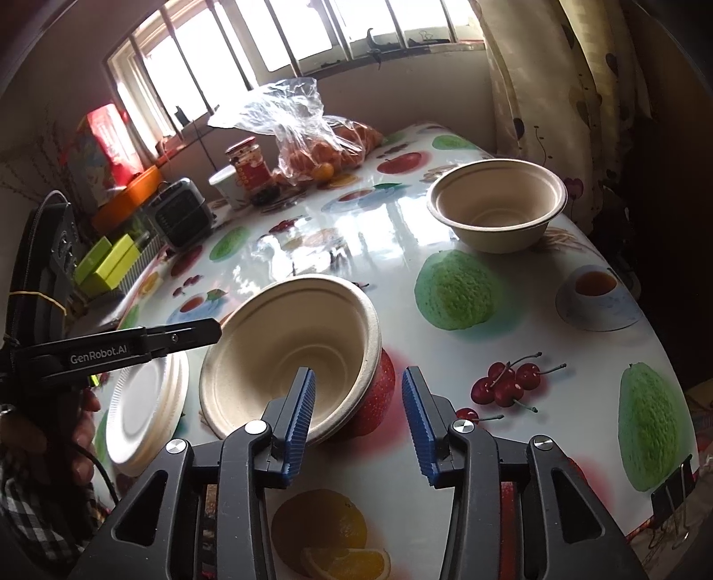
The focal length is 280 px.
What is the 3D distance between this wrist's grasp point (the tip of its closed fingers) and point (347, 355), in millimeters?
63

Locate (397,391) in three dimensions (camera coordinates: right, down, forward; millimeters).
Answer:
(28, 59, 177)

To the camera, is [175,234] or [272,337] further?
[175,234]

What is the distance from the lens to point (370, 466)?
0.486ft

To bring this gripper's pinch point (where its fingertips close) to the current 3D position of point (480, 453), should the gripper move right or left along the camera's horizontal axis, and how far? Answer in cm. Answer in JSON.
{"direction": "right", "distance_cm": 3.2}

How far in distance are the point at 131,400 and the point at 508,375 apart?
15.94 inches

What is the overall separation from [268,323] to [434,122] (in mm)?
608

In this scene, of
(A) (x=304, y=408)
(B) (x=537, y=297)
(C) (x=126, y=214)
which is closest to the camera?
(A) (x=304, y=408)

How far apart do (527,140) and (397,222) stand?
1.114 feet

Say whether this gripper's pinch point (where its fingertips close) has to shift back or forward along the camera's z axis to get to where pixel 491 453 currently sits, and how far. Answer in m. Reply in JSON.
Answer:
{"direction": "back", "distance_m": 0.070}

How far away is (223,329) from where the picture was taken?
7.47 inches

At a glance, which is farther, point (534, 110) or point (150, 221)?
point (150, 221)

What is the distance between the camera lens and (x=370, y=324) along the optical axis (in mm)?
153

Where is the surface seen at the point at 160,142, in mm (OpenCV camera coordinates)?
(-632, -521, 610)

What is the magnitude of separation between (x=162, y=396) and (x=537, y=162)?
2.090 feet

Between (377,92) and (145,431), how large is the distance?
2.543 feet

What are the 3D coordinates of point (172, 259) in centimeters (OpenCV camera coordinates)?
(-39.5, -9.5, 49.6)

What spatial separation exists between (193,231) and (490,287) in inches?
21.42

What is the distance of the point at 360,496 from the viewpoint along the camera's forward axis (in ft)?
0.445

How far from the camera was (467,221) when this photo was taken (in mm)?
253

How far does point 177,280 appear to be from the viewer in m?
0.417

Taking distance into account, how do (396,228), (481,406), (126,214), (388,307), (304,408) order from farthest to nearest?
(126,214), (396,228), (388,307), (481,406), (304,408)

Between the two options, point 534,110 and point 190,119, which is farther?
point 190,119

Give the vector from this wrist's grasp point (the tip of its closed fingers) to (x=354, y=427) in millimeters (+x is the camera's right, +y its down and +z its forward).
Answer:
(-2, 45, 40)

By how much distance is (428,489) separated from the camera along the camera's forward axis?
0.128 m

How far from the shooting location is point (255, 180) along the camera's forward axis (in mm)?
458

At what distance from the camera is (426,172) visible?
1.217 feet
